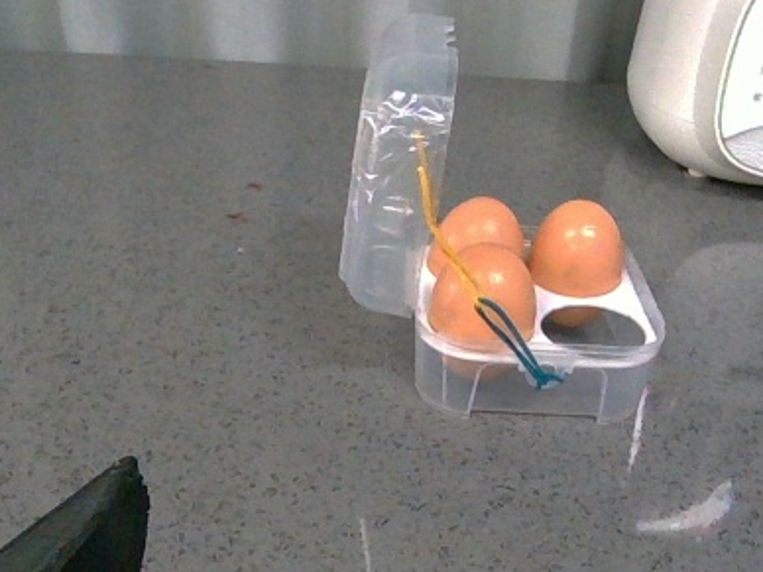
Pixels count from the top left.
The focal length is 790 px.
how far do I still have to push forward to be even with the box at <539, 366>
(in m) 0.18 meters.
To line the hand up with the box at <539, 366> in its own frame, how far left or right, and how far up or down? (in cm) Right by 5 centimeters; down by 10 centimeters.
